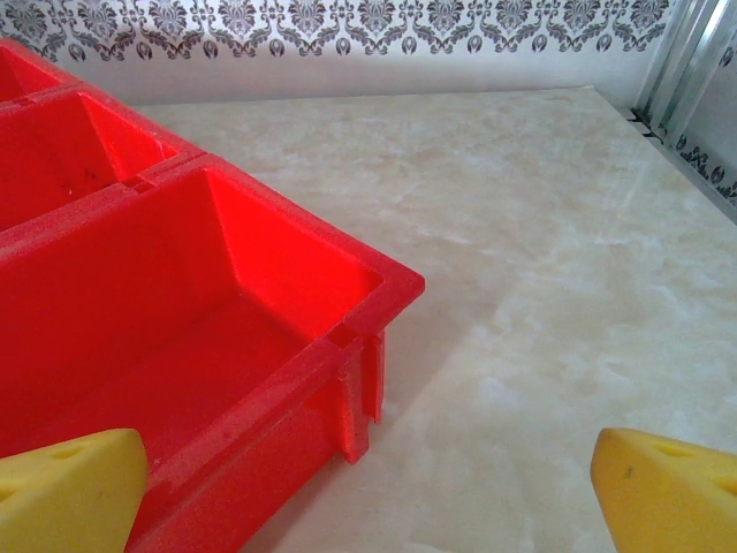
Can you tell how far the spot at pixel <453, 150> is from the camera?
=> Approx. 14.0in
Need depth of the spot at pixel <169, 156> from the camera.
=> Approx. 8.3in
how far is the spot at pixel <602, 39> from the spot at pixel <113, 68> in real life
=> Approx. 17.7in
